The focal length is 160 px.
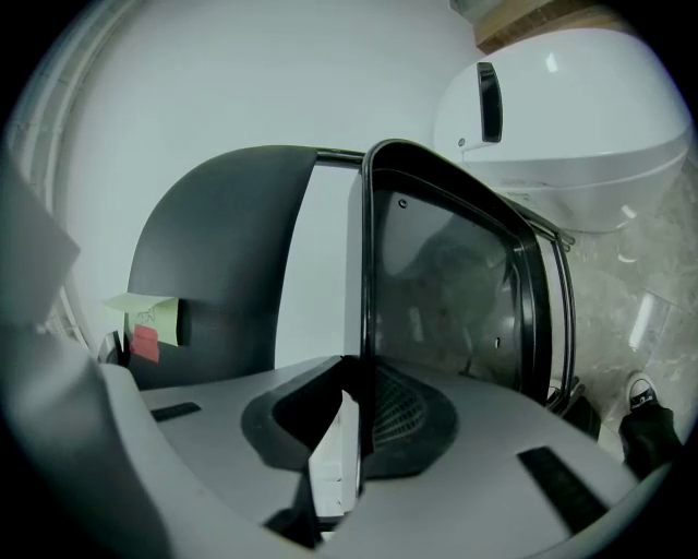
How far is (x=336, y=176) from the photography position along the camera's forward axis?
489mm

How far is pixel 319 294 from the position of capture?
1.608 feet

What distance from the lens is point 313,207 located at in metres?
0.50

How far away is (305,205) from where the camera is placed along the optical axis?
49.0cm

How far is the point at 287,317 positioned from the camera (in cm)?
47.2

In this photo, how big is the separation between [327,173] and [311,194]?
0.295ft

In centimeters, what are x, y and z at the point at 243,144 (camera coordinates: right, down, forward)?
(-35.5, -43.6, 41.0)

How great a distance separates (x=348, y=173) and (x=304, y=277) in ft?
1.20

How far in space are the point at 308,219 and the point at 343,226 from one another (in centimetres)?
11.2

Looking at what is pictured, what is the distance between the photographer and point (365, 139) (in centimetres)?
47.1

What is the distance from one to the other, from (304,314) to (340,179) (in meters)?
0.45

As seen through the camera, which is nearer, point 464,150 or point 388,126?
point 464,150

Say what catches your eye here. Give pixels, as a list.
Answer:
- white strip [333,470]

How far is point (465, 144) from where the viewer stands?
293 mm

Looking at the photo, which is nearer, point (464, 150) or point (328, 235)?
point (464, 150)

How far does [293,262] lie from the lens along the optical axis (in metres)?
0.46

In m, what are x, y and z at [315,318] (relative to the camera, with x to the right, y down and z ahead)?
(-0.105, 0.133, 0.492)

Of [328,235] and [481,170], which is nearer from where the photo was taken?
[481,170]
